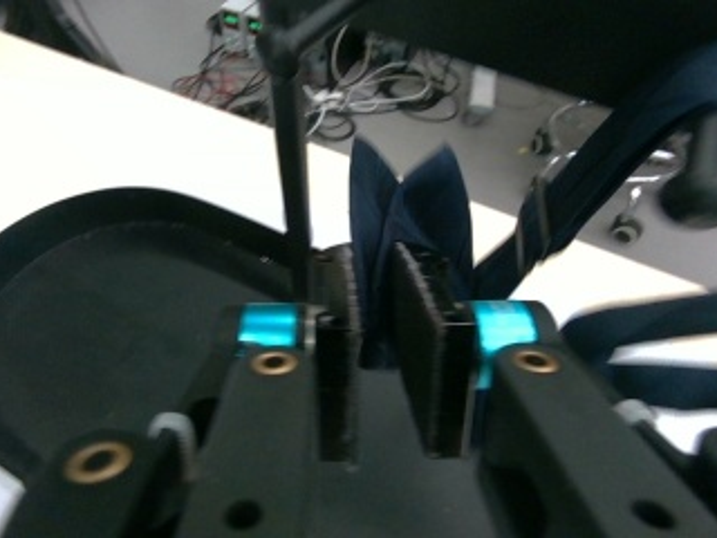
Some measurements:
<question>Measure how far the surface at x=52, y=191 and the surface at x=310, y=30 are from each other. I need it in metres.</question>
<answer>0.290 m.</answer>
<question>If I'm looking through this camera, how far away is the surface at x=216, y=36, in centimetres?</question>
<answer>165.9 cm.</answer>
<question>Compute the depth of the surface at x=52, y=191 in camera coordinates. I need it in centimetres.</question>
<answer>30.4 cm.</answer>
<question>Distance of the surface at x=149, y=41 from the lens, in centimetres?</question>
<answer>167.9 cm.</answer>
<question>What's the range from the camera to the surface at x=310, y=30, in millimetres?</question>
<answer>86 mm.</answer>
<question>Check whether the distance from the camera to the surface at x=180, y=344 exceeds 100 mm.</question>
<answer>Yes.</answer>
